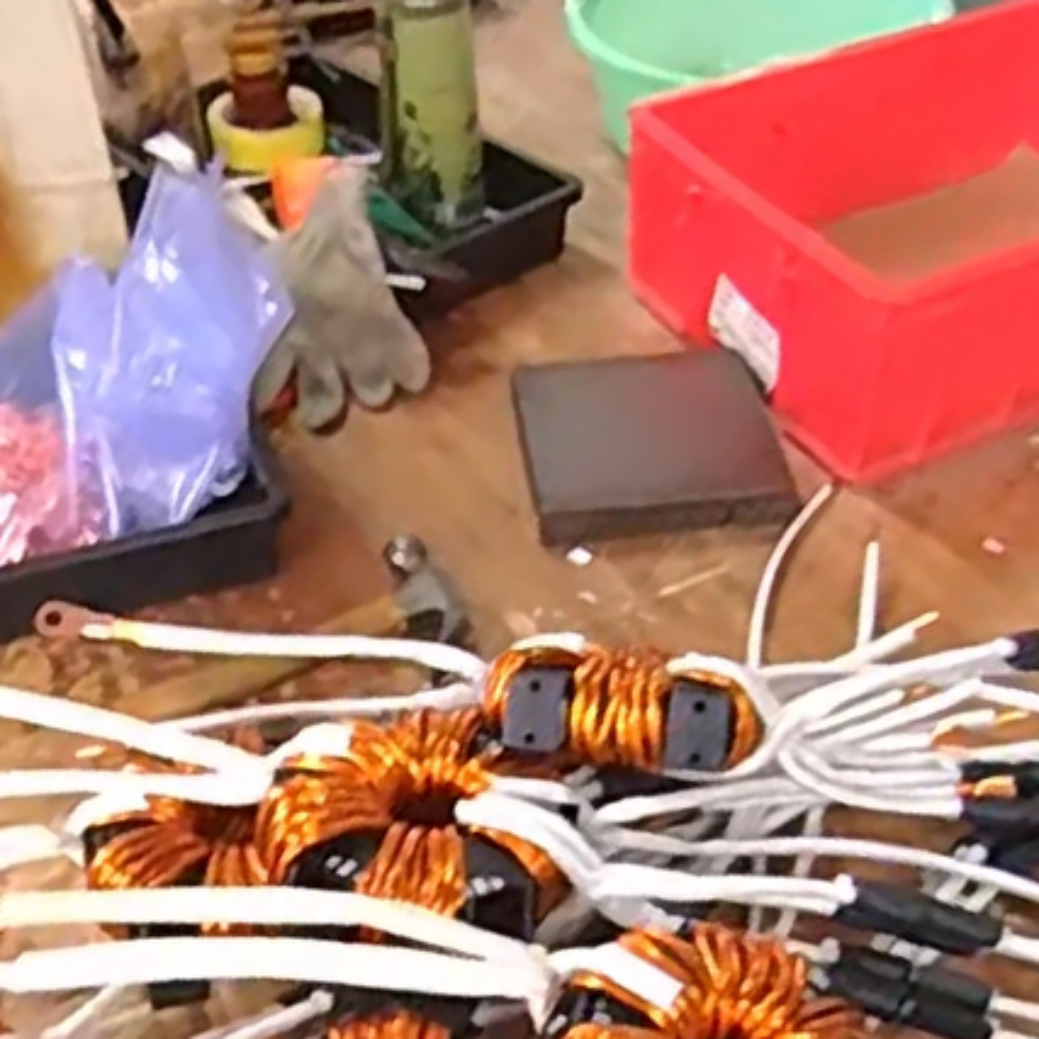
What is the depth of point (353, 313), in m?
0.928
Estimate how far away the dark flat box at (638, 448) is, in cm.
92.2
